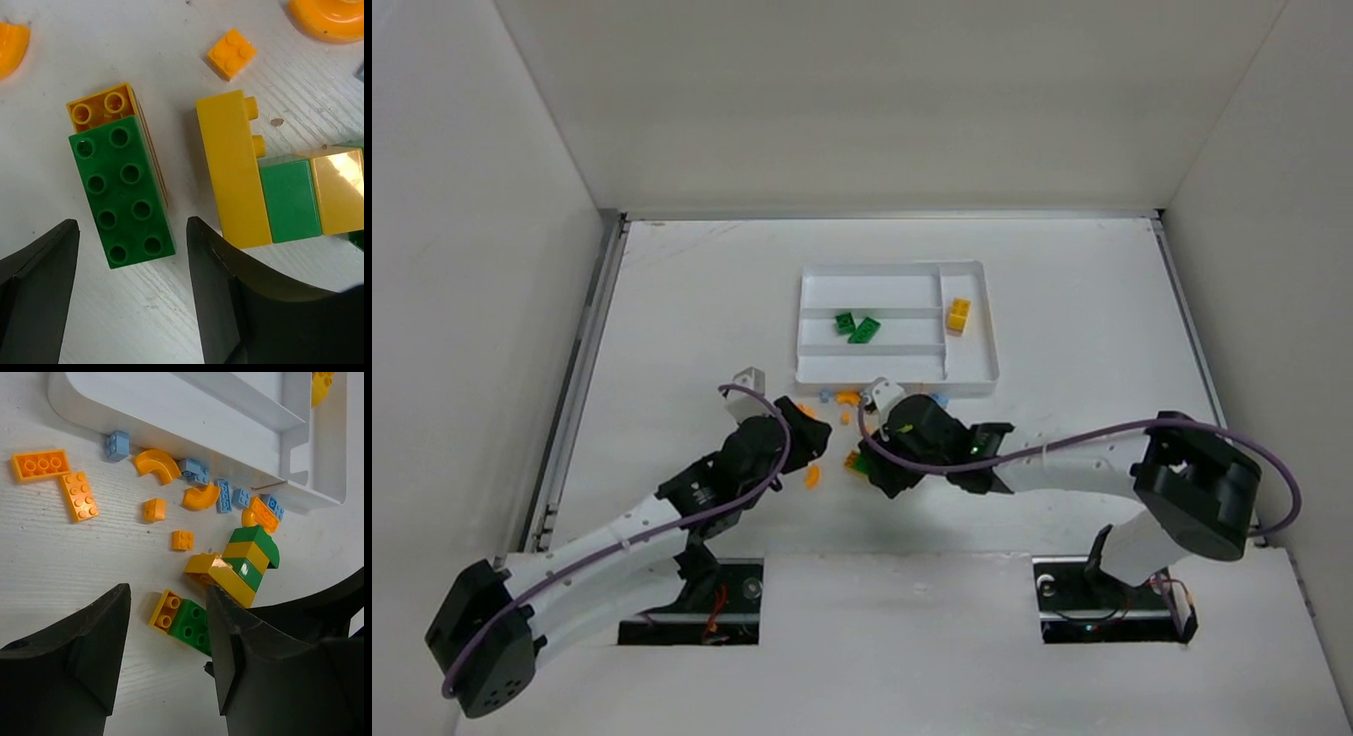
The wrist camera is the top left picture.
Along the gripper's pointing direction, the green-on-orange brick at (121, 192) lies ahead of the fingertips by 1 cm.
